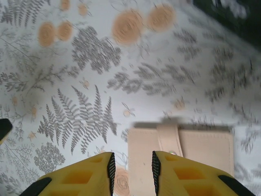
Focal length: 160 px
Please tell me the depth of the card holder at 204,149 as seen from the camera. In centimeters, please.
15.8 cm, roughly.
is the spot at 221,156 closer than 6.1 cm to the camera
no
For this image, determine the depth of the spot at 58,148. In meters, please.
0.251 m, roughly.
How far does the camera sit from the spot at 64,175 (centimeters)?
Its depth is about 6.4 cm.
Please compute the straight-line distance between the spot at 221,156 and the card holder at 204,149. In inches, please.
0.6 in
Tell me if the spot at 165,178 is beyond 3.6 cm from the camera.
yes
